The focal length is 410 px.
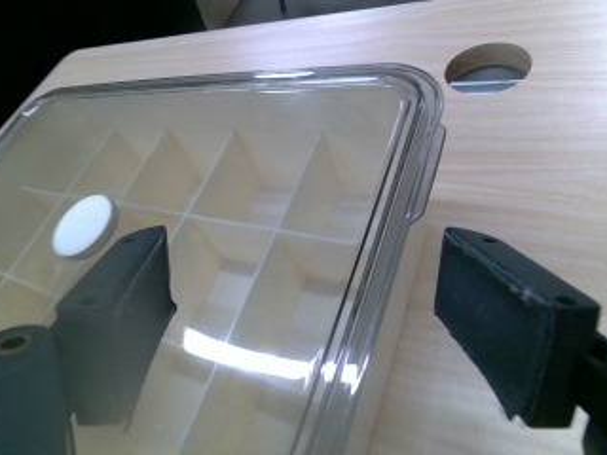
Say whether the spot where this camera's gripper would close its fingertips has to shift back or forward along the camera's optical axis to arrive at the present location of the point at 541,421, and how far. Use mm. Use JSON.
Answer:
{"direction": "back", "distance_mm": 38}

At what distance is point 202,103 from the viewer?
0.774ft

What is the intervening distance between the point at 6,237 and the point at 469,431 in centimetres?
31.5

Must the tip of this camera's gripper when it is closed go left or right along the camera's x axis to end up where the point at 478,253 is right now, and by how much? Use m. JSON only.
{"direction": "right", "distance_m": 0.037}

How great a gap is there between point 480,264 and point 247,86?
168 mm

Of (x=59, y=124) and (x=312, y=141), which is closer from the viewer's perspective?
(x=312, y=141)

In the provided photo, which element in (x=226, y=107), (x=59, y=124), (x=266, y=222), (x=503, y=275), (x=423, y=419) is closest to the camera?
(x=503, y=275)

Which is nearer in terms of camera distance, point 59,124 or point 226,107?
point 226,107

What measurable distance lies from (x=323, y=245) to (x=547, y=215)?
4.42 inches

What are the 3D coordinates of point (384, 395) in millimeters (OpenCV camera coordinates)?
(35, 74, 186)

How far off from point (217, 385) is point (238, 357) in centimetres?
1.5

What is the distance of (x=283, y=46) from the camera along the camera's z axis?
0.371 meters

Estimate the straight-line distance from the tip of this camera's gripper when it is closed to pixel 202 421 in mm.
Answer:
93

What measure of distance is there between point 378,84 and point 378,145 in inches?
1.43

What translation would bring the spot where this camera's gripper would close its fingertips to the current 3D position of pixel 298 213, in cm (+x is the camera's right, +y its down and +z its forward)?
(-0.2, -1.4, 9.9)

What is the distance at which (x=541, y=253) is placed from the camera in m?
0.200

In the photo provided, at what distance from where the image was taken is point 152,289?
0.083 metres

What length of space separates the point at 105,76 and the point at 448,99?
396 millimetres

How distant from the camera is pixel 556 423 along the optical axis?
7.5 cm

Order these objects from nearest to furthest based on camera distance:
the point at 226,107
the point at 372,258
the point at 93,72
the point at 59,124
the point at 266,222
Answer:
the point at 372,258
the point at 226,107
the point at 266,222
the point at 59,124
the point at 93,72

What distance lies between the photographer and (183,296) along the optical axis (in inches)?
8.97

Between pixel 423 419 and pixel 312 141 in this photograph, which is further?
pixel 312 141

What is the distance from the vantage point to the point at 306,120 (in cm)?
21.7

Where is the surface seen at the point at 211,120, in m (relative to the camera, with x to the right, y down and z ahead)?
(-0.056, -0.065, 0.245)

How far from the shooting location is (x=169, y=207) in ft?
0.887

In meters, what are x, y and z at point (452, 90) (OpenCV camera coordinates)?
(0.095, -0.089, 0.274)

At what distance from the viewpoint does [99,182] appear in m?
0.289
